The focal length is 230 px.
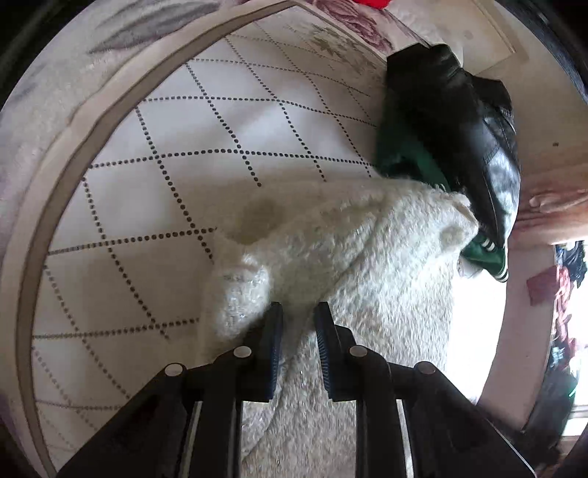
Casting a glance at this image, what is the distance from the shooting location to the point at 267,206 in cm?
15.2

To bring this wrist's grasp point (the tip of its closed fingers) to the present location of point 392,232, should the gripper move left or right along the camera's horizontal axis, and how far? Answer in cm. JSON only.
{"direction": "right", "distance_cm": 6.6}

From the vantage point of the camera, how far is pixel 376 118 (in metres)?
0.245

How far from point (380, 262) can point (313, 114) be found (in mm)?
165

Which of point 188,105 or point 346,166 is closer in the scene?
point 188,105

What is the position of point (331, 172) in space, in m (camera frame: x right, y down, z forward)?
(0.036, -0.072, 0.207)

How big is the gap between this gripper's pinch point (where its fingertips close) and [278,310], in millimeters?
20

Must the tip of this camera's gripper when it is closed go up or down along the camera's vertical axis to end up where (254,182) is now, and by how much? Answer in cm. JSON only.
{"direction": "up", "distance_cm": 8.7}

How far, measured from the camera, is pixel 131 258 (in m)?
0.125

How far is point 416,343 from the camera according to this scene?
0.161 meters

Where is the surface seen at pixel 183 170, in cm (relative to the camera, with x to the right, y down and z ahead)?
(-8.3, -5.8, 14.7)

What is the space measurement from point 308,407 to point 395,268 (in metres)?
0.114

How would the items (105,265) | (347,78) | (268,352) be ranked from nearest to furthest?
(268,352)
(105,265)
(347,78)

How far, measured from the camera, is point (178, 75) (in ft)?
0.468

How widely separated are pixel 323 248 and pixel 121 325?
14.9cm

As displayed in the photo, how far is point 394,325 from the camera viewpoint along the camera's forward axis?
15.5 centimetres

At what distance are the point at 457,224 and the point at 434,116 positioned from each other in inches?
4.65

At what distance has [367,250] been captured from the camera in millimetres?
136

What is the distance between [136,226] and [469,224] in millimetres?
278

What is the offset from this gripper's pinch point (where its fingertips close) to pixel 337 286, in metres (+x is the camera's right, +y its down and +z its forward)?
(0.026, -0.011, 0.003)

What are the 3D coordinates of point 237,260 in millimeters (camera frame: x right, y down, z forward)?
(-29, 7, 112)

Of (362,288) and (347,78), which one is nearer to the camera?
(362,288)

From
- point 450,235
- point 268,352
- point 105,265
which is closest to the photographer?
point 268,352

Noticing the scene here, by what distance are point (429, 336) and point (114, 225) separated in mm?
275

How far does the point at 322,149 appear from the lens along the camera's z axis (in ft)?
0.675

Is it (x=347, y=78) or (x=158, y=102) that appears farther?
(x=347, y=78)

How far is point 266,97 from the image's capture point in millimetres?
180
